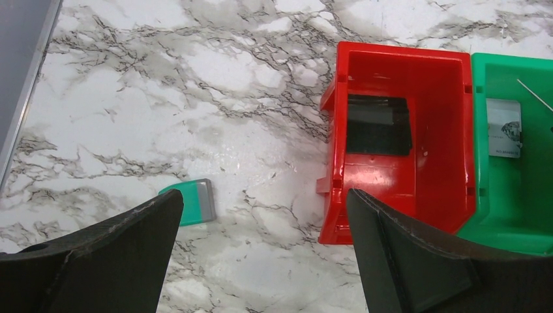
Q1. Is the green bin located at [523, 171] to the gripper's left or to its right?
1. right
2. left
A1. 1

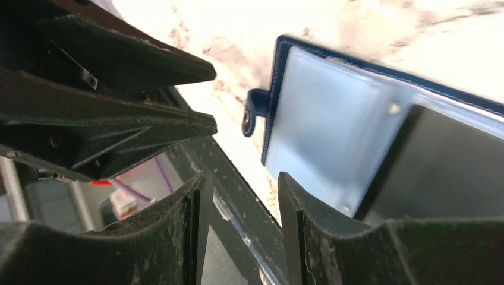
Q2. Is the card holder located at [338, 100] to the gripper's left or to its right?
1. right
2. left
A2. 1

